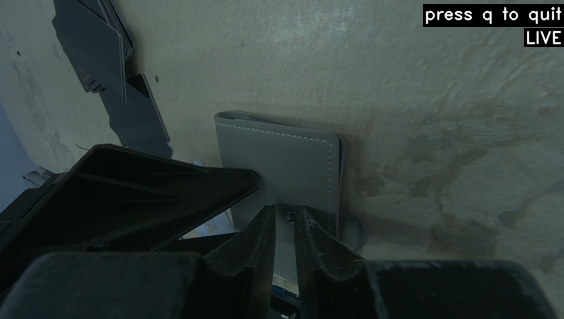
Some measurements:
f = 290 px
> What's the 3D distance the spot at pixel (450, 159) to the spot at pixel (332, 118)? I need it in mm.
about 52 millimeters
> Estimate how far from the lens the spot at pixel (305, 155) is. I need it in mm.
about 137 millimeters
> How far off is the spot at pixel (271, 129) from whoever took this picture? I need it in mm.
about 141 millimeters
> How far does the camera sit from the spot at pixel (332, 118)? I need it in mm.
about 135 millimeters
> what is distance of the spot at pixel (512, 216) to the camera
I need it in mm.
about 107 millimeters
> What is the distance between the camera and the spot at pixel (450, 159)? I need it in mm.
about 112 millimeters
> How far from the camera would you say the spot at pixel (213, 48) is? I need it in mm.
about 161 millimeters
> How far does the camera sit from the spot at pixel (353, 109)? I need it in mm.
about 127 millimeters
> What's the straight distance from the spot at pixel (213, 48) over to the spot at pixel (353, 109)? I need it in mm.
about 88 millimeters
